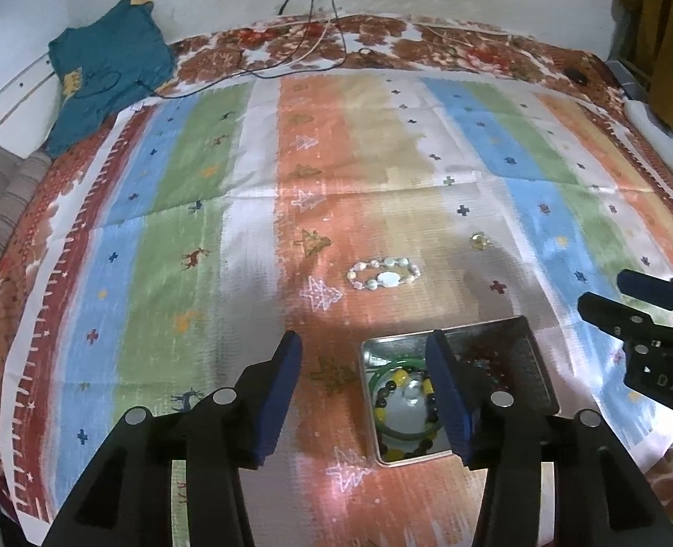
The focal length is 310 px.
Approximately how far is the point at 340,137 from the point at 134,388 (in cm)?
43.8

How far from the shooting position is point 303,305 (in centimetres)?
29.7

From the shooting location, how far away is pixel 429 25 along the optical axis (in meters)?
0.721

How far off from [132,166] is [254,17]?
2.261ft

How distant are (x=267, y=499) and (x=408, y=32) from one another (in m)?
1.059

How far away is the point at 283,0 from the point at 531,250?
987 millimetres

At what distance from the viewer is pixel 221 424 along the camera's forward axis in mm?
71

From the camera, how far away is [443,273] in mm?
323

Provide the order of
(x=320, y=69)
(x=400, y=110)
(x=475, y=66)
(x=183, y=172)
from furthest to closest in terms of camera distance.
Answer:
(x=475, y=66)
(x=320, y=69)
(x=400, y=110)
(x=183, y=172)

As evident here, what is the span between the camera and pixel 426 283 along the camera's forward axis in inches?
12.45

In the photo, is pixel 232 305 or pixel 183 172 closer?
pixel 232 305

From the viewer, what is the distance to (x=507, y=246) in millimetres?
337

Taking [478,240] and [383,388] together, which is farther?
[478,240]

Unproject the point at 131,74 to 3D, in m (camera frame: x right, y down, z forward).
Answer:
(-0.559, -0.511, 0.570)

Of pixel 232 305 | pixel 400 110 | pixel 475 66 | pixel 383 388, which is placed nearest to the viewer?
pixel 383 388

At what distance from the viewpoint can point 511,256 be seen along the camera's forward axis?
32.9cm

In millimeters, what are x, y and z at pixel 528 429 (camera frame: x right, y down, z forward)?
(48, 41, 62)

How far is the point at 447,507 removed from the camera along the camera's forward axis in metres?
0.185

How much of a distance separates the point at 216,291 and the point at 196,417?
0.251 meters

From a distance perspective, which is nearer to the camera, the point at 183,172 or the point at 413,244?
the point at 413,244

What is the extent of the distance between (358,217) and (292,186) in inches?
3.95

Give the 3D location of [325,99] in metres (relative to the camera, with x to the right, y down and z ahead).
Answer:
(-0.027, -0.327, 0.525)

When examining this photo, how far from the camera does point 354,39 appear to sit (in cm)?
69.5
